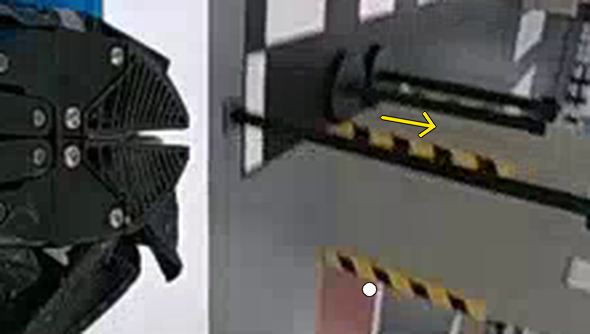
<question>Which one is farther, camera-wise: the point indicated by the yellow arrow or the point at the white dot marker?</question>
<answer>the point at the white dot marker</answer>
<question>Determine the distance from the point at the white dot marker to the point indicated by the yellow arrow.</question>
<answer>4.7 ft</answer>
